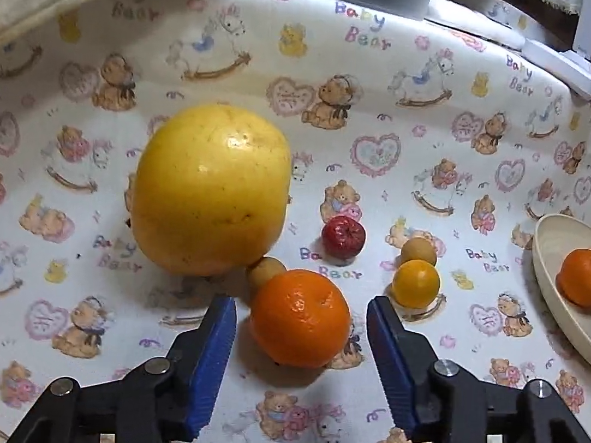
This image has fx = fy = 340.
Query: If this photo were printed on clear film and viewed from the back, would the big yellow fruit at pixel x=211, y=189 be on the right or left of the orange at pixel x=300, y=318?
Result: Right.
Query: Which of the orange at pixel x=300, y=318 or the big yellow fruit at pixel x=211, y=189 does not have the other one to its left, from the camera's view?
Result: The big yellow fruit.
